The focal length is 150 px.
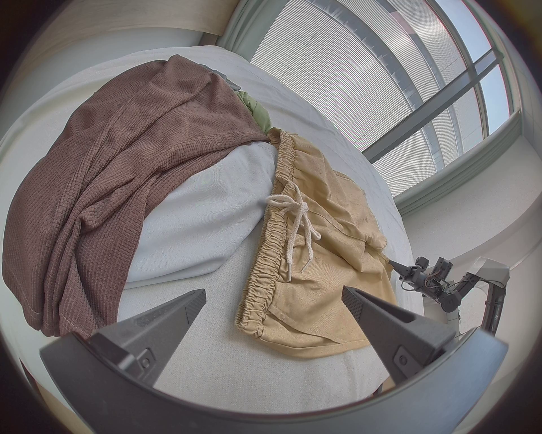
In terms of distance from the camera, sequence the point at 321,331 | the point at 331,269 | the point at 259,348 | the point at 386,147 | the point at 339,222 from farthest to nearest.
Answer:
the point at 386,147, the point at 339,222, the point at 331,269, the point at 321,331, the point at 259,348

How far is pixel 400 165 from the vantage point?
1165mm

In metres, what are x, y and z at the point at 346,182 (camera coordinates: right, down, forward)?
(0.240, -0.108, 0.418)

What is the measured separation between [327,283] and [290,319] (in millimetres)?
78

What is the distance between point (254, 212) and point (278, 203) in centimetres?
3.3

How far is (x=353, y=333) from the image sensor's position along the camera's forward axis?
0.193 metres

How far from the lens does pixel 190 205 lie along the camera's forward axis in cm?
11.6

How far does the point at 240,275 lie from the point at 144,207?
0.366 ft

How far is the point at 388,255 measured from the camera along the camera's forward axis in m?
0.423

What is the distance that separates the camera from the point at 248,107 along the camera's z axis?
0.234 metres

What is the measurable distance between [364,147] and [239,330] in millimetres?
1675

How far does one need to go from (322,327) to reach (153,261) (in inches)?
8.49

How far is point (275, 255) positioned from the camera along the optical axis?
0.164 metres

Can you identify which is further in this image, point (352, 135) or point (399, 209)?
point (399, 209)

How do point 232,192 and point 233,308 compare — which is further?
point 232,192

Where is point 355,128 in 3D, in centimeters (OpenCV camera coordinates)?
(77.0, -79.7, 107.1)

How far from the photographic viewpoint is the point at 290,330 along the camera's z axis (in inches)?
5.55

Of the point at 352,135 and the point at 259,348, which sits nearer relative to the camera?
the point at 259,348

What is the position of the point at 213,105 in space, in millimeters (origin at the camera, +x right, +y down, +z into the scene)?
(-87, -170, 181)

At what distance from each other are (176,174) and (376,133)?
64.14 inches

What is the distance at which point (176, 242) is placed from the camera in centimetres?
10.5

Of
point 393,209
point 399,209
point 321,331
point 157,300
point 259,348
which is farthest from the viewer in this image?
point 399,209

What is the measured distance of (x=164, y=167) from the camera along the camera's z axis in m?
0.103
